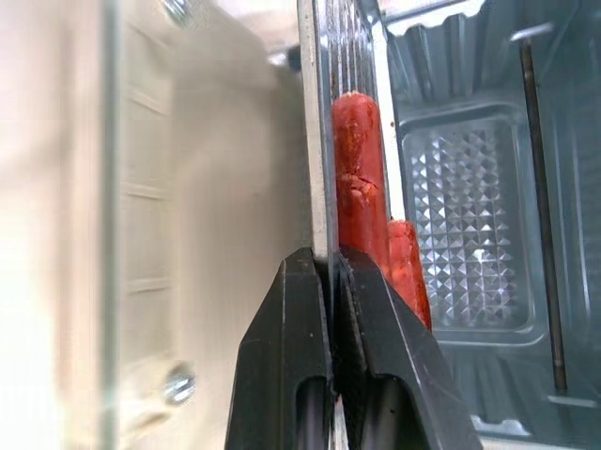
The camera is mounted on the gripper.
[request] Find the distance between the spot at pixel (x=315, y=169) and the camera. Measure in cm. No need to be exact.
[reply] Approximately 9 centimeters
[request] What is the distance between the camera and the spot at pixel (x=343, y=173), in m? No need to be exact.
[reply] Approximately 0.11 meters
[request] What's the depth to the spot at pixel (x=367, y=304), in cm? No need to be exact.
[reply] Approximately 7 centimeters
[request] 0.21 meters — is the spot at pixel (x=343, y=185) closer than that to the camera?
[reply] Yep
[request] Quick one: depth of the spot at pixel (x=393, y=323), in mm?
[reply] Approximately 63 millimeters
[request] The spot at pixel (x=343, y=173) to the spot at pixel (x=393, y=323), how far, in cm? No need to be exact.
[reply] Approximately 5 centimeters
